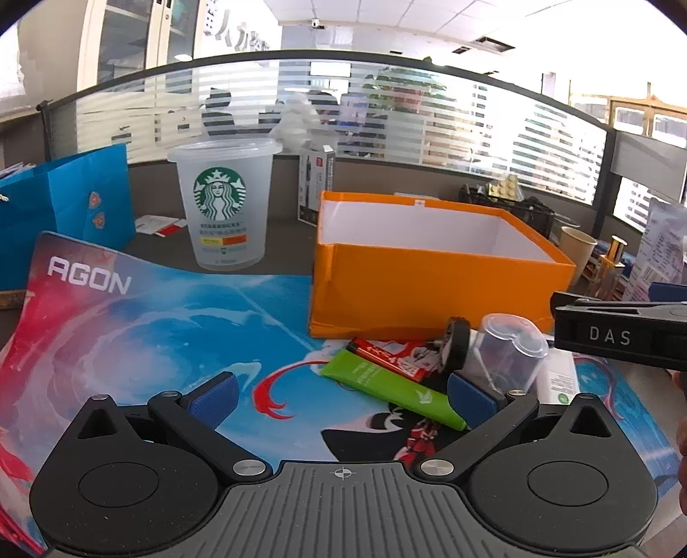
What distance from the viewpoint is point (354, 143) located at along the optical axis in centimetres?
57.8

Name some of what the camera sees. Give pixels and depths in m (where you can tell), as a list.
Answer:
- open orange box (430,292): 0.301 m
- green tube (387,382): 0.267 m
- AGON mat (150,335): 0.303 m
- blue paper bag (65,206)
- red lighter (387,354): 0.298 m
- clear plastic container (511,348)

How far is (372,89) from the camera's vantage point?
0.52 meters

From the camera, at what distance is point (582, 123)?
0.51m

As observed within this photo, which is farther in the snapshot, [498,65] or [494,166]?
[498,65]

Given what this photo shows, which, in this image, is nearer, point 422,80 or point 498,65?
point 422,80

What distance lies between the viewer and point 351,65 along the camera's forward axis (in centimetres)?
49.4

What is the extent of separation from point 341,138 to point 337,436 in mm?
541

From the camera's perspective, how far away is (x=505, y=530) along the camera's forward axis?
39 millimetres

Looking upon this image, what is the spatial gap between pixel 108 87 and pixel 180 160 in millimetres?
487

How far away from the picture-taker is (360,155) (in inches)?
23.23

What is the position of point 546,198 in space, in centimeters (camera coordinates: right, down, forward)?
(46.4, -22.5, 60.9)

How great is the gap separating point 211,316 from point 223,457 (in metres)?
0.31

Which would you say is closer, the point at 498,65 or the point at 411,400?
the point at 411,400

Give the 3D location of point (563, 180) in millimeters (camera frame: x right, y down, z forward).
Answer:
(513, -274, 587)

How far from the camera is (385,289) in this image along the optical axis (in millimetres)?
298

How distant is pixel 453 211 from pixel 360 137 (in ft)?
0.83

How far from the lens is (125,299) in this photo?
13.82 inches
